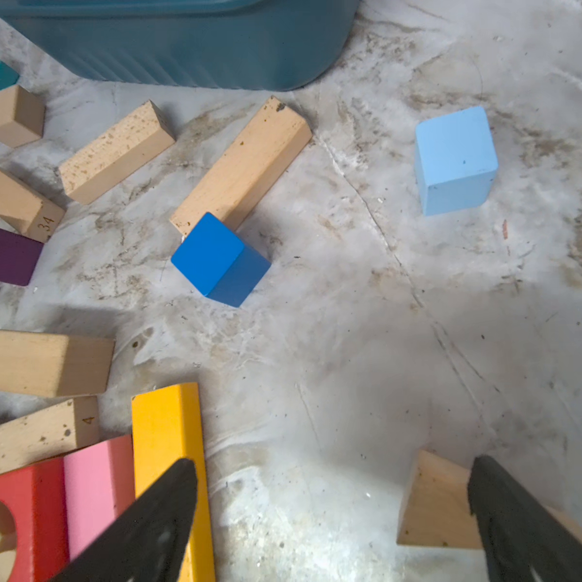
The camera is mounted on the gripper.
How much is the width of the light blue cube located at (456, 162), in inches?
~1.2 in
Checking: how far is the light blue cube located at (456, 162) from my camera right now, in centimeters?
~13.6 cm
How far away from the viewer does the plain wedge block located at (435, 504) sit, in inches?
~4.4 in
